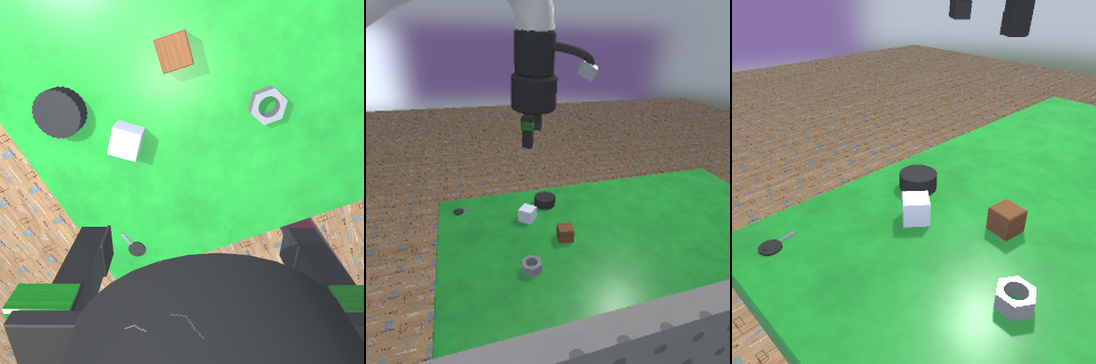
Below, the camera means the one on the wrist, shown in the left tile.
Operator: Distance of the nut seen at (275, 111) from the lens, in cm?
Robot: 35.7 cm
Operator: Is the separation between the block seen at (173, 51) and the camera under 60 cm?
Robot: yes
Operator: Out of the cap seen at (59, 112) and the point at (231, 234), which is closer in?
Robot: the cap seen at (59, 112)
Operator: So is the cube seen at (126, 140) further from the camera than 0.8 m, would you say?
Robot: no
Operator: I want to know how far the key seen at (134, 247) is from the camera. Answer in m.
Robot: 0.468 m
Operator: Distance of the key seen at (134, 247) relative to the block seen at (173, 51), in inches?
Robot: 11.8 in
